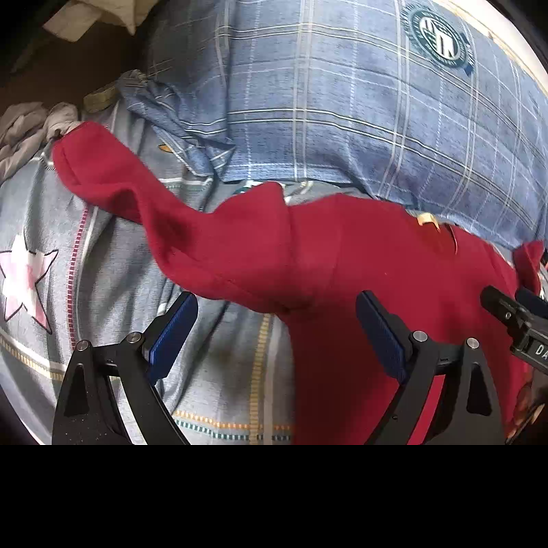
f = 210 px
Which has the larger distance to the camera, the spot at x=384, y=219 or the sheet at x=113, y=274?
spot at x=384, y=219
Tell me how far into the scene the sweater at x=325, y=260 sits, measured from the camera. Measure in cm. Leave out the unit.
19.6
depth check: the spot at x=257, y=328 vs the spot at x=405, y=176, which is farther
spot at x=405, y=176
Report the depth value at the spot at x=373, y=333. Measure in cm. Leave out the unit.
8.4
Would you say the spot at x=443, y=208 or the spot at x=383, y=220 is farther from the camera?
spot at x=443, y=208
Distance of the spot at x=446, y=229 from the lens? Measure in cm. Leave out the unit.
26.2
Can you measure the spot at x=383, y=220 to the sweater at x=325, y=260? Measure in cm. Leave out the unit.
11.1
